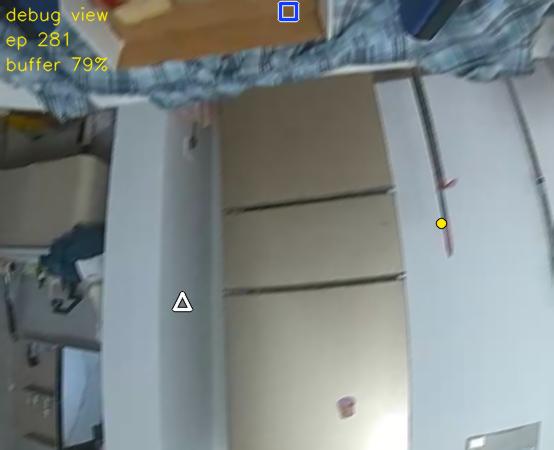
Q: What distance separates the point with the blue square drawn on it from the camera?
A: 15.1 inches
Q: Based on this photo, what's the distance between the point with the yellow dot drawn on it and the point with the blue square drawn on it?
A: 53.9 inches
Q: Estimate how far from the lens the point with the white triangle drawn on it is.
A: 59.1 inches
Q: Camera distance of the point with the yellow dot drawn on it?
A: 61.7 inches
